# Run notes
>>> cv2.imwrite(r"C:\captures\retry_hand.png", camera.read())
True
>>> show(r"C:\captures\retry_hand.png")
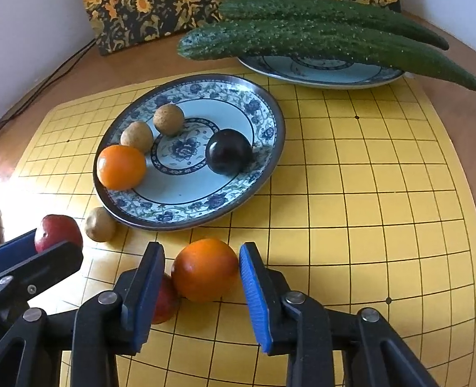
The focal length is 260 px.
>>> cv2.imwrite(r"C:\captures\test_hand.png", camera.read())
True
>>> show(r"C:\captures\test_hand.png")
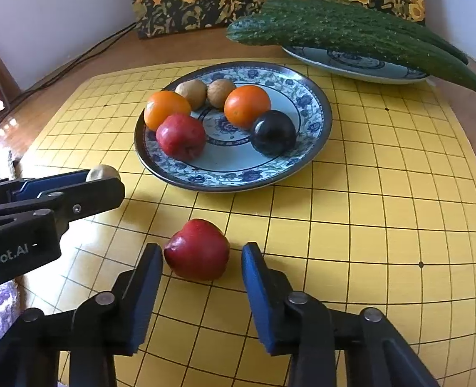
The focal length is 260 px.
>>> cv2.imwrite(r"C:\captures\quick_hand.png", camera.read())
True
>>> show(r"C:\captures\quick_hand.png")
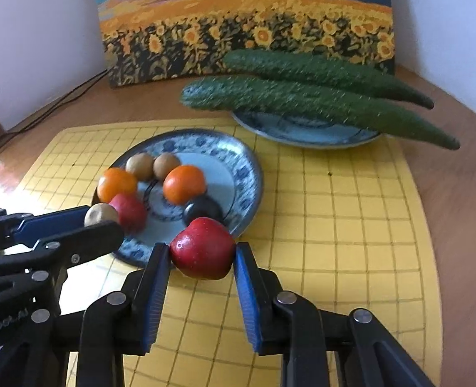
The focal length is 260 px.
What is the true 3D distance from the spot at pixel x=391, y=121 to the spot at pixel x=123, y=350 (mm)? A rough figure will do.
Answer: 236 mm
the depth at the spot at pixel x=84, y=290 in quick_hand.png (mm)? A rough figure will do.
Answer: 165 mm
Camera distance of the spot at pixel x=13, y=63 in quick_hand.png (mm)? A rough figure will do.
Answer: 322 mm
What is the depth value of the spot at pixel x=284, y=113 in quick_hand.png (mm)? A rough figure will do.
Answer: 223 mm
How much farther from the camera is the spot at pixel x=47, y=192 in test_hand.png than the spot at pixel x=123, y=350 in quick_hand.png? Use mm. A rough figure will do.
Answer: 39 mm
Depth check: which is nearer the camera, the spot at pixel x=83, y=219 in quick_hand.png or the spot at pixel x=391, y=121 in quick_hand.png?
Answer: the spot at pixel x=83, y=219 in quick_hand.png
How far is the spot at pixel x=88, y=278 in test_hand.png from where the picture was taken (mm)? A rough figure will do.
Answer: 135 mm
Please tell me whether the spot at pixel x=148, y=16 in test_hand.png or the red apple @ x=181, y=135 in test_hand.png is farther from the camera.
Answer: the spot at pixel x=148, y=16 in test_hand.png
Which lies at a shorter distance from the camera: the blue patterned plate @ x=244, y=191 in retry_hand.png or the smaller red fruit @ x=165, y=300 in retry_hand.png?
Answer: the smaller red fruit
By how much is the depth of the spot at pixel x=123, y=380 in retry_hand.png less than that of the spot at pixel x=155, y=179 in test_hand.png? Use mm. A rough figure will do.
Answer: 63 mm
